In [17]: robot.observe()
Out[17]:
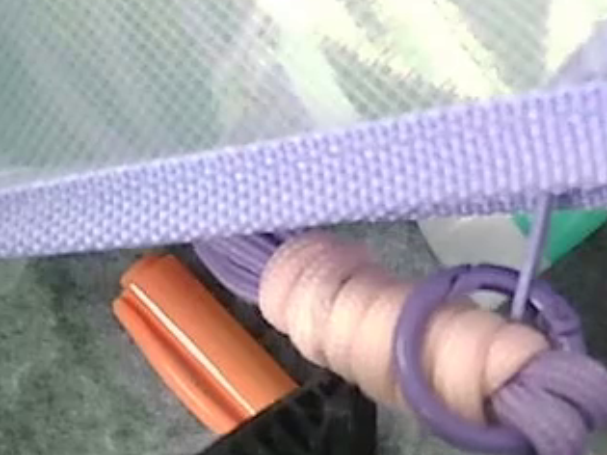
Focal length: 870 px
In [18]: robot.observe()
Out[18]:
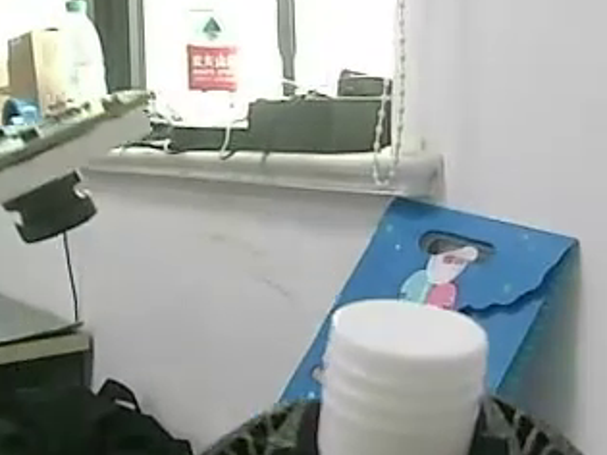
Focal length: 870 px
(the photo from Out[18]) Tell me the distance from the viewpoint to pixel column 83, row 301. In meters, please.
1.182 m from the camera.
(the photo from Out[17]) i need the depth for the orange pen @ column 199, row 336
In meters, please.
The camera is 0.146 m from the orange pen @ column 199, row 336.
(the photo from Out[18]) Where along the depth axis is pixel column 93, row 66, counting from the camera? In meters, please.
Roughly 1.368 m from the viewpoint.
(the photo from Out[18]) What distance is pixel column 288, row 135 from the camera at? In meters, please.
Maybe 0.801 m.
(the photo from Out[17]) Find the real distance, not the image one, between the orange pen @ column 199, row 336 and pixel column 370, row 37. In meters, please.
That's roughly 0.056 m.
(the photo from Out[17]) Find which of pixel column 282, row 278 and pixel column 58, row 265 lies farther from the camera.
I think pixel column 58, row 265.
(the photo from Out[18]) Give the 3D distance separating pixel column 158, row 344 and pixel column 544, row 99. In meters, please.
Straight line: 0.591 m.
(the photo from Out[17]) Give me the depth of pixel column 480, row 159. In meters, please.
The camera is 0.096 m from pixel column 480, row 159.
